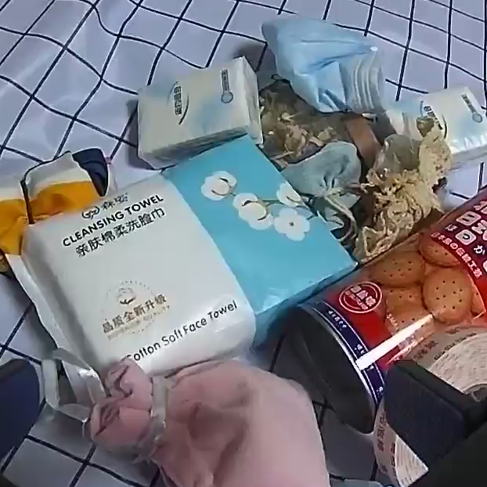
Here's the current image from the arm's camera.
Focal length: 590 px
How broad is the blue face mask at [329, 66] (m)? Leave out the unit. 0.063
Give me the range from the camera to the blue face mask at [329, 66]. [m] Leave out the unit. 0.338
